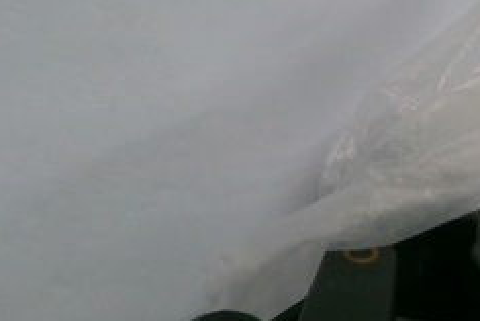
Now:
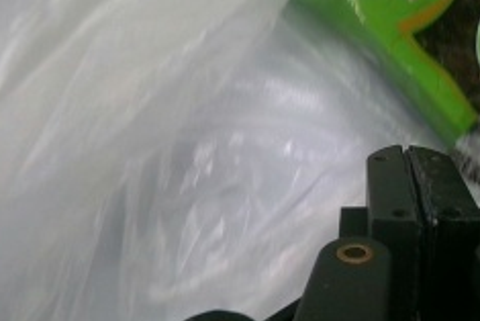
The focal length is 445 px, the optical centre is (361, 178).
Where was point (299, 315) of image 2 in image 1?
on the gripper
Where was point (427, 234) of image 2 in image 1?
on the gripper
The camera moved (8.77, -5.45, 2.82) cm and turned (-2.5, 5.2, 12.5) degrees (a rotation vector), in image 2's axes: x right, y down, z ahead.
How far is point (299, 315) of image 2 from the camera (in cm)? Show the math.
Match in image 1: it moves with the camera, so can't triangulate
Depth by eye ≈ 6.0 cm
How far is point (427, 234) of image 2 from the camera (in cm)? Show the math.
Match in image 1: it moves with the camera, so can't triangulate
Depth by eye ≈ 8.2 cm
